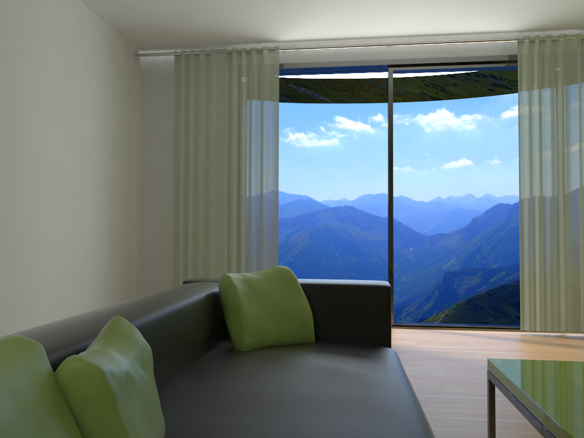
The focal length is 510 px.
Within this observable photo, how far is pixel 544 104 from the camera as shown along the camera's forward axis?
4.42 meters

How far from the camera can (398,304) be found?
10686 millimetres

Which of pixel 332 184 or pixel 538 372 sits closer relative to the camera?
pixel 538 372

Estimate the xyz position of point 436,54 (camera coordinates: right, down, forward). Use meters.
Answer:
(1.33, -1.51, 4.65)

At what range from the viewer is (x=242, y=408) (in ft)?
4.61

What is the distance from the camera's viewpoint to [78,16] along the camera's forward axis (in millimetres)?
3858

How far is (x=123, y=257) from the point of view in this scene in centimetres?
460

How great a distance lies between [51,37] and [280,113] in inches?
297

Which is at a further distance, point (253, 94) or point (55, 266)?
point (253, 94)

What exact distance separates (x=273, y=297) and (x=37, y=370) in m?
1.49

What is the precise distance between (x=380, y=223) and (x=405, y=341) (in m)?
6.89

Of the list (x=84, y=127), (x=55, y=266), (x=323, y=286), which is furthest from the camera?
(x=84, y=127)

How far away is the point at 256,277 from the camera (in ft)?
7.46

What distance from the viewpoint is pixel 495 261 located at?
10.2 meters

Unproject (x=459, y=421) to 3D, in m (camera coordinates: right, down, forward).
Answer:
(0.77, 0.93, 2.31)

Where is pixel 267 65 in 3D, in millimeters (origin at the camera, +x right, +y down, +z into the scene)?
(-231, -1428, 4700)

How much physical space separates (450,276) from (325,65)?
6.97m

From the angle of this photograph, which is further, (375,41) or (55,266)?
(375,41)

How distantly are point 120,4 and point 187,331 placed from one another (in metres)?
3.13

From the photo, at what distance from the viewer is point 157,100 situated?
4.97 m

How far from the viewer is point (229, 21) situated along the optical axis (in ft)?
13.9

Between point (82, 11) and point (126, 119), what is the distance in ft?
3.34

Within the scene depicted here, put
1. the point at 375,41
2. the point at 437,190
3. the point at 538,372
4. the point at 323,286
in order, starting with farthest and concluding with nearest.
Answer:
the point at 437,190 > the point at 375,41 > the point at 323,286 > the point at 538,372
